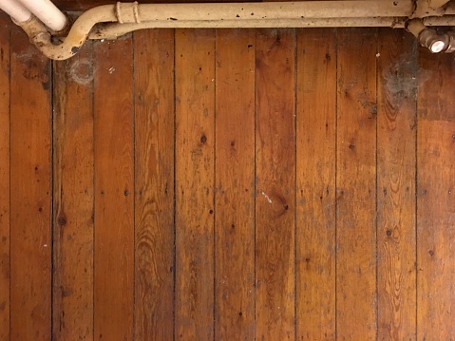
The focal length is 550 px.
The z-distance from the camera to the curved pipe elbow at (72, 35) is 1.35 meters.
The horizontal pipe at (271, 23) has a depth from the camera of 1.38 meters.
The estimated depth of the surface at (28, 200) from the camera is 1.44 meters.
